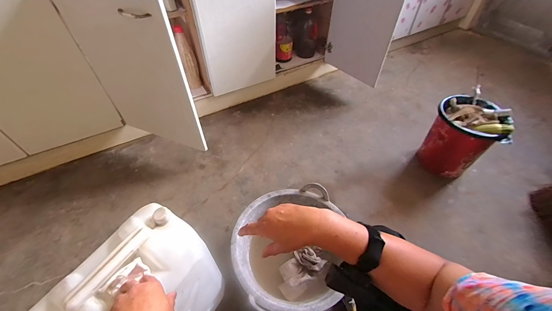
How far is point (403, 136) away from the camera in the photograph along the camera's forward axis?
1.302 metres

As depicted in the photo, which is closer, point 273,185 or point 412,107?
point 273,185

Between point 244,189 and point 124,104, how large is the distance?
2.012 ft

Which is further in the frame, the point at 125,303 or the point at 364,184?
the point at 364,184

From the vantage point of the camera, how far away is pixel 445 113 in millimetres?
1017

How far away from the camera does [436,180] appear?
3.588 ft

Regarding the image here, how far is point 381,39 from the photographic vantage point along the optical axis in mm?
1200

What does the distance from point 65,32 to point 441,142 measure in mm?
1449

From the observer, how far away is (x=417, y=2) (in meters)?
1.611

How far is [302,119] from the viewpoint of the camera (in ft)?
4.336

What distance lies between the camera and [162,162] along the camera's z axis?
3.707 feet

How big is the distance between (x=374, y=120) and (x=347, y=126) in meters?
0.169

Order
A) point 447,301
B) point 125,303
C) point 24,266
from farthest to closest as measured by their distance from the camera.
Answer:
1. point 24,266
2. point 125,303
3. point 447,301

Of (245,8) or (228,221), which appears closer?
(228,221)

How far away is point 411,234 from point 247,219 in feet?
2.080

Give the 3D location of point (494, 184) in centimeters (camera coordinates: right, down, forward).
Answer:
(99.2, 13.3, 112.7)

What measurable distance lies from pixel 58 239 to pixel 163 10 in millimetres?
860

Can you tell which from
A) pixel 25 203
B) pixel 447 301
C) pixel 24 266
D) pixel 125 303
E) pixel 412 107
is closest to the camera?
pixel 447 301

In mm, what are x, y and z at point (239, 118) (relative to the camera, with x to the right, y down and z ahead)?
(-194, -194, 1303)

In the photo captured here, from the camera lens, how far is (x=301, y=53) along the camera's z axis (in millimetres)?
1546

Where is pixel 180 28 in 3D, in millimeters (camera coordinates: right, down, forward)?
(-412, -548, 1073)

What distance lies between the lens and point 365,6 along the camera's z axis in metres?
1.166

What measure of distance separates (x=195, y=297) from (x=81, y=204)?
0.725 m
